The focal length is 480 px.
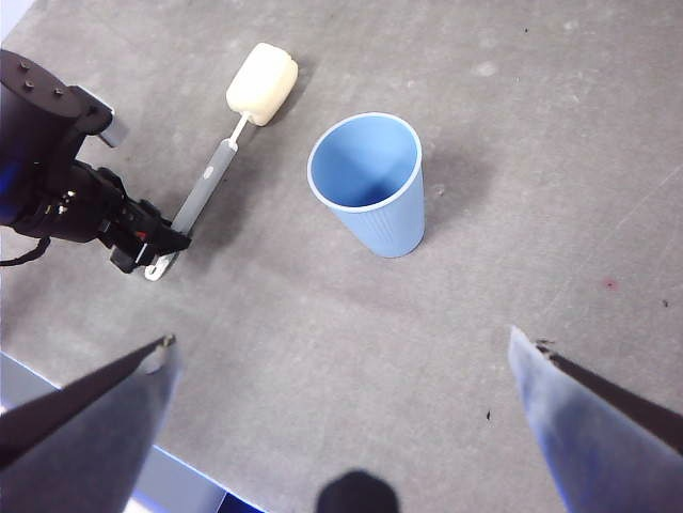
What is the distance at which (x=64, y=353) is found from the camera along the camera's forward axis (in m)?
0.482

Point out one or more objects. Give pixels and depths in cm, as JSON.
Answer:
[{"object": "brush", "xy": [208, 182], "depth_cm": 50.4}, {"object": "cup", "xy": [368, 182], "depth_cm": 41.1}]

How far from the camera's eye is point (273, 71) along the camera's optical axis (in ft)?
1.627

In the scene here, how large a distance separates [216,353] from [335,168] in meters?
0.200

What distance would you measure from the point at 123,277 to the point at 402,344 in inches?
11.94

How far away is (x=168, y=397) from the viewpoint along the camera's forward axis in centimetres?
12.1

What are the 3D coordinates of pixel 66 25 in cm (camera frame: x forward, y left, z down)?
(72.7, 42.7, -34.7)

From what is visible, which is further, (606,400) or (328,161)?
(328,161)

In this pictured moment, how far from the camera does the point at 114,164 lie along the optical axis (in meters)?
0.571

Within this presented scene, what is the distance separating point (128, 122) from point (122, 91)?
0.059 metres

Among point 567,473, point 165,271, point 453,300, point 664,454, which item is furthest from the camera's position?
point 165,271

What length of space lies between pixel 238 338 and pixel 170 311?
0.083m

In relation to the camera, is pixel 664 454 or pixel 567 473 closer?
pixel 664 454

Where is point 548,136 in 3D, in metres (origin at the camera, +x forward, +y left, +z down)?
(0.428, -0.175, -0.105)

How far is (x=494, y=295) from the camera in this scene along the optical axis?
1.260ft

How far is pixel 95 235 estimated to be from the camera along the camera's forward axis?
39.8cm

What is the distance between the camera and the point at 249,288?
1.484 ft

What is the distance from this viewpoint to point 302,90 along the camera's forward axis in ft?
1.769
